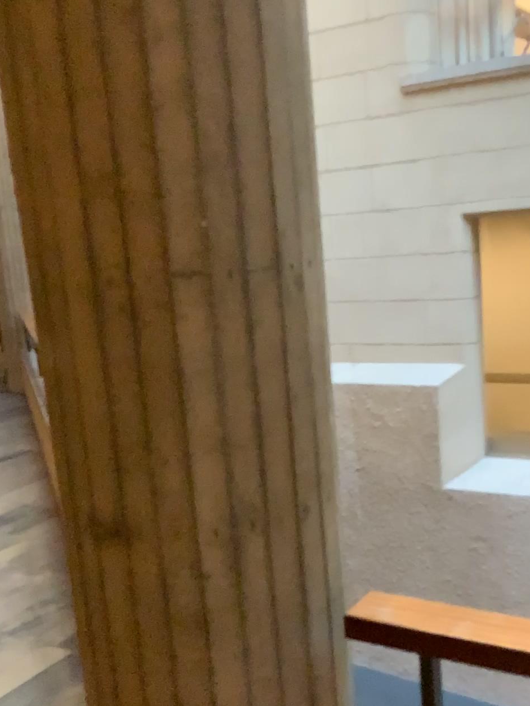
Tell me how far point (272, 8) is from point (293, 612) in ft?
3.33

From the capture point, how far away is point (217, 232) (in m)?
1.42

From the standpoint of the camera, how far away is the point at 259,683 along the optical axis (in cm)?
153

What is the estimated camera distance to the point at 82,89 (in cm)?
138

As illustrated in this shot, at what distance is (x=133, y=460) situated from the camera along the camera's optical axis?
146 cm

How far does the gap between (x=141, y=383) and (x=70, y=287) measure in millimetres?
199

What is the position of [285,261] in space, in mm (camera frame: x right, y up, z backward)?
(34, 152, -1488)

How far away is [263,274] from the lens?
1466 mm

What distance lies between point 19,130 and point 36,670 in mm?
2426

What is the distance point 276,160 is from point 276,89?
11cm

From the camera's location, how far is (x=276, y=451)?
4.94ft

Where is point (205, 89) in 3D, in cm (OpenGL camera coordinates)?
(-9, 41, -138)

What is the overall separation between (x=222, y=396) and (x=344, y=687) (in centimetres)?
67

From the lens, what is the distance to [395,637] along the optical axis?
4.89ft

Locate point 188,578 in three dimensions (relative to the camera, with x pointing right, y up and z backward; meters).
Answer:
(-0.13, -0.38, -1.48)

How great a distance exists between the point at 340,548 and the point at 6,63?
1.04 m

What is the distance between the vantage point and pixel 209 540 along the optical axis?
147 cm

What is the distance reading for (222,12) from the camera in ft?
4.53
